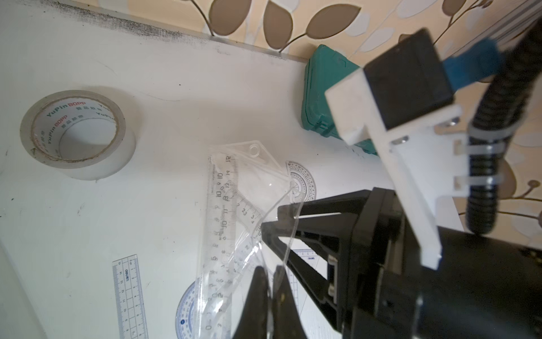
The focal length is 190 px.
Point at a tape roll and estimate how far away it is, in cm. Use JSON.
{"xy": [78, 137], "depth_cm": 26.0}
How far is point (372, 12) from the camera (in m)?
0.414
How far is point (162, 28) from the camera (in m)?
0.359
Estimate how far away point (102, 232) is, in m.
0.241
